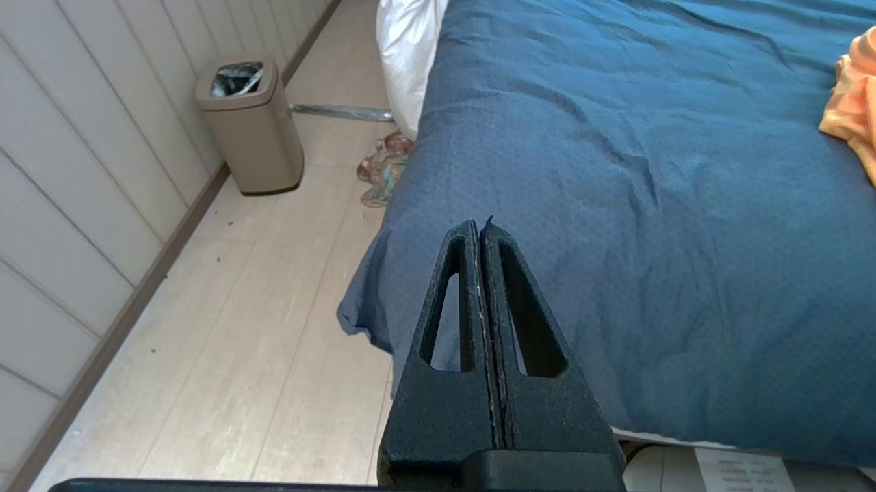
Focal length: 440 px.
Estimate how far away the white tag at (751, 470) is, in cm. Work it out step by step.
Actual size ≈ 10.5 cm
Opposite edges: (700, 470), (786, 470)
Apparent size = 786 - 700 = 86 px
Distance from the camera = focal length * actual size / apparent size = 440 * 10.5 / 86 = 53.7 cm
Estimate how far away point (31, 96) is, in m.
0.78
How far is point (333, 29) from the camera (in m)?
1.84
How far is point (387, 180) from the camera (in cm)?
130.0
